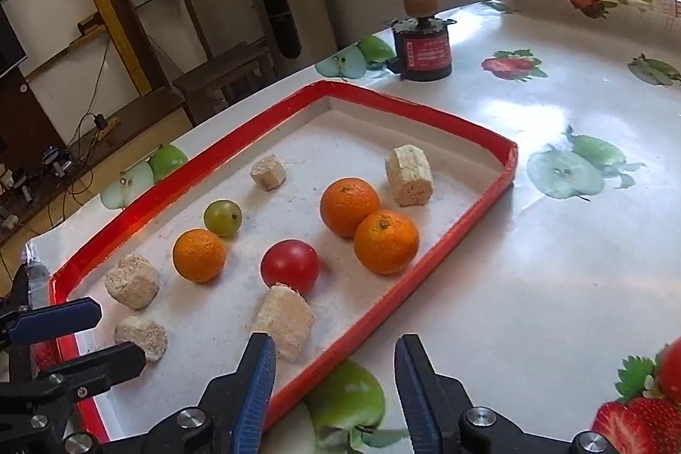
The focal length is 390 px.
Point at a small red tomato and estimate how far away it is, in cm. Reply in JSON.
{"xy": [291, 261], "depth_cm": 20.8}
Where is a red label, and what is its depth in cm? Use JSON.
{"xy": [425, 52], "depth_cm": 34.2}
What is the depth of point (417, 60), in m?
0.350
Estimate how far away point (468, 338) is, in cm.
18.4
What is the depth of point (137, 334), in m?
0.202
